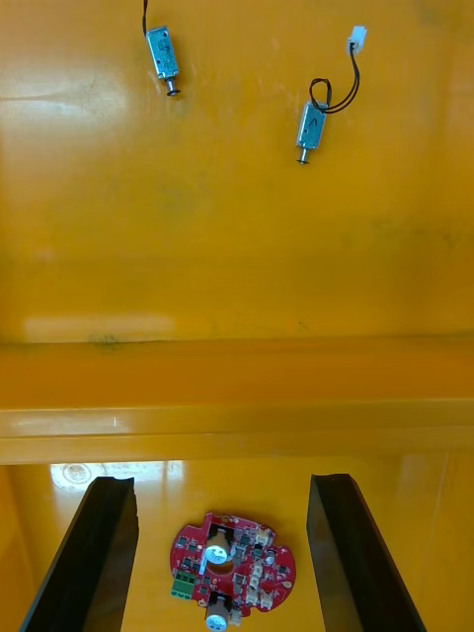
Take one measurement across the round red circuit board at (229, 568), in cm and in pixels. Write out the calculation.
True span ~ 8.8 cm
Opposite edges: (184, 527), (273, 608)
Span in pixels = sqrt((273 - 184)**2 + (608 - 527)**2) = 120 px
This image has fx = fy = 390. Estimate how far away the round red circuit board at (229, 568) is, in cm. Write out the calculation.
Depth = focal length * true span / span in pixels = 390 * 8.8 / 120 = 28.6 cm
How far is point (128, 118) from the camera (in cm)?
19.6
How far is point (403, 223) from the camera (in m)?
0.216
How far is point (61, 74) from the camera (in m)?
0.188
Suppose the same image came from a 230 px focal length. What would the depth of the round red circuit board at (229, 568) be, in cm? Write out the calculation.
Depth = focal length * true span / span in pixels = 230 * 8.8 / 120 = 16.9 cm
